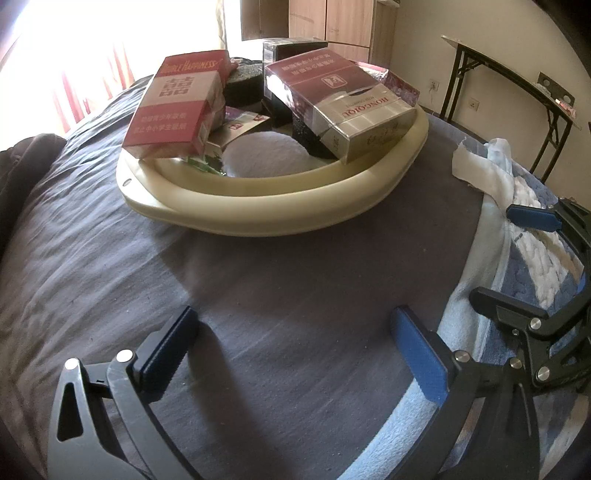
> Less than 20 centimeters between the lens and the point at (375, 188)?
yes
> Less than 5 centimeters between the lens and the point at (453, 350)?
no
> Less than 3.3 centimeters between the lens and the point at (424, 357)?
no
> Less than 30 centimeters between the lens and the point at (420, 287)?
yes
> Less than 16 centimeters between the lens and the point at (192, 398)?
yes
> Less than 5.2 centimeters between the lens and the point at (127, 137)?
no
